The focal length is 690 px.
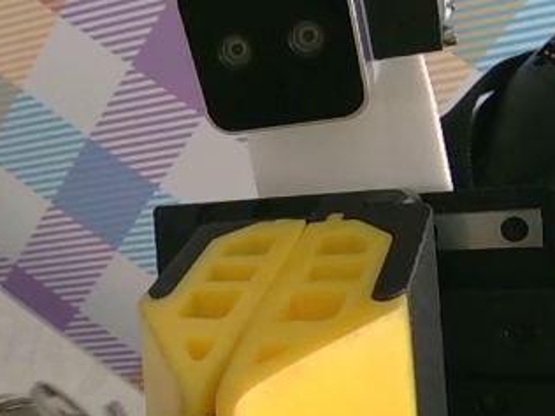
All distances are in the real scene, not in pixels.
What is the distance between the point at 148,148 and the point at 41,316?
240mm

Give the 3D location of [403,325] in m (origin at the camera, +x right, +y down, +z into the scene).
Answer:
(0.019, 0.018, 0.112)

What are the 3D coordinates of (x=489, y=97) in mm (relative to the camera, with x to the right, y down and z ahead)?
(72, -38, 247)

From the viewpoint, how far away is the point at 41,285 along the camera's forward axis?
74.5 centimetres

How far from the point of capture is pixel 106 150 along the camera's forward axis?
2.270 feet

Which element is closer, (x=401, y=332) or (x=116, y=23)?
(x=401, y=332)

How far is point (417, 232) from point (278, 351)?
0.04 m

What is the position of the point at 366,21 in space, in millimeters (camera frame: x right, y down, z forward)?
(20, -43, 164)

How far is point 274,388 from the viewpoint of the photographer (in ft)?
0.33

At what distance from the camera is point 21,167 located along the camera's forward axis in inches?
27.99

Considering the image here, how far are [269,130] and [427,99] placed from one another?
0.04 metres

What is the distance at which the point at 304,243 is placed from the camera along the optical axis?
14.1 centimetres

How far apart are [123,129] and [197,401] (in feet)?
2.00

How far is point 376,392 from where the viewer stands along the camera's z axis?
0.11 metres

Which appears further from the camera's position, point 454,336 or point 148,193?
point 148,193

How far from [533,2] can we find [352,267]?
0.54 metres

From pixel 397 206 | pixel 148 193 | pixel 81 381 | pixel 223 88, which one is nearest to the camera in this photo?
pixel 397 206

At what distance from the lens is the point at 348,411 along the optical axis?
0.11m

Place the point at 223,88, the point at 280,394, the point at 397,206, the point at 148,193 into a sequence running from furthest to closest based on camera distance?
1. the point at 148,193
2. the point at 223,88
3. the point at 397,206
4. the point at 280,394

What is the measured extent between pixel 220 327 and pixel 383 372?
2.7cm

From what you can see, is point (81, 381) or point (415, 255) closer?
point (415, 255)

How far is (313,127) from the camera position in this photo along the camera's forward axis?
0.18 m

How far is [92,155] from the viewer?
2.280 ft
